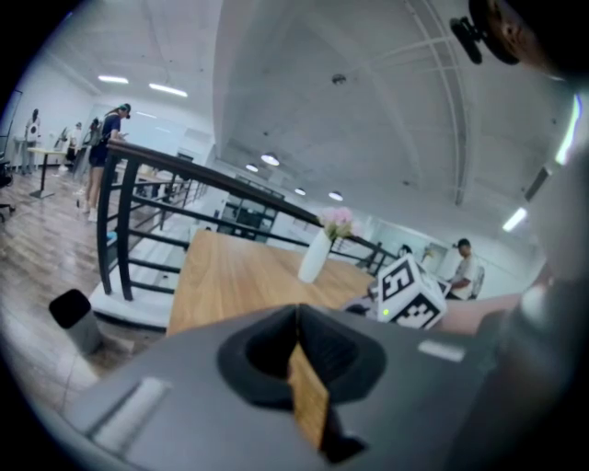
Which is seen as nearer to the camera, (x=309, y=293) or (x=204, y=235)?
(x=309, y=293)

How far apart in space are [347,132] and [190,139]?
4582mm

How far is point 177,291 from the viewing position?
0.680 feet

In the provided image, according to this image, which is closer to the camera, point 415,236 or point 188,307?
point 188,307

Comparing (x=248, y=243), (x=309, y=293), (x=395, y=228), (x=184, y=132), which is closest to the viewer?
(x=309, y=293)

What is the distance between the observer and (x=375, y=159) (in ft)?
11.038

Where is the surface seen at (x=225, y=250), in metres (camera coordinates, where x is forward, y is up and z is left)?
(0.458, -0.055, 0.251)

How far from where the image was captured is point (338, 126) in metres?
2.752

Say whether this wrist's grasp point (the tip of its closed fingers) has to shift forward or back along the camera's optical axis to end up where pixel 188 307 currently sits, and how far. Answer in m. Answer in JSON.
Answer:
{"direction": "forward", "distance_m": 0.080}

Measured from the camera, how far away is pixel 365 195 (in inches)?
195.59

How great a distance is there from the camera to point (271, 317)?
8.0 centimetres

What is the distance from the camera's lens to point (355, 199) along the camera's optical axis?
5261 millimetres

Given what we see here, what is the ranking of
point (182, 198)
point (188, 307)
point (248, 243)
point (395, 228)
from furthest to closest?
point (395, 228) > point (182, 198) > point (248, 243) > point (188, 307)

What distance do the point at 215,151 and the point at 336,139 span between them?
400.5 centimetres

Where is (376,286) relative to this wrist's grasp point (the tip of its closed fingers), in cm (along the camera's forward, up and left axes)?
(7.3, -2.3, -11.2)

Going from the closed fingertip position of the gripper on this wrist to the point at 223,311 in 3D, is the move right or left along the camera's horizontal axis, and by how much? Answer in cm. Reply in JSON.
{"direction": "left", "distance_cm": 14.4}

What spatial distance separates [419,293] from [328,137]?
165.73 inches

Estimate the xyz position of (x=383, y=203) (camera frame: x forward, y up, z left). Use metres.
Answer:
(4.545, 1.163, -3.212)

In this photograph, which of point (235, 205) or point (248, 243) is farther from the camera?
point (235, 205)

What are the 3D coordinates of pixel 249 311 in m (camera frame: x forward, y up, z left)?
(0.255, -0.156, 0.094)

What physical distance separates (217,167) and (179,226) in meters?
4.480

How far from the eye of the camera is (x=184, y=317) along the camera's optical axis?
168mm

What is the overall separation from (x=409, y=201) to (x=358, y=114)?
3.385 meters

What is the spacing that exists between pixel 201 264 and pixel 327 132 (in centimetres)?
401.4

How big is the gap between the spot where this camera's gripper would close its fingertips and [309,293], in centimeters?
34.2

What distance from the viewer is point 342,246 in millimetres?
5206

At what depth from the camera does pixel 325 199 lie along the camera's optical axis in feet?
19.814
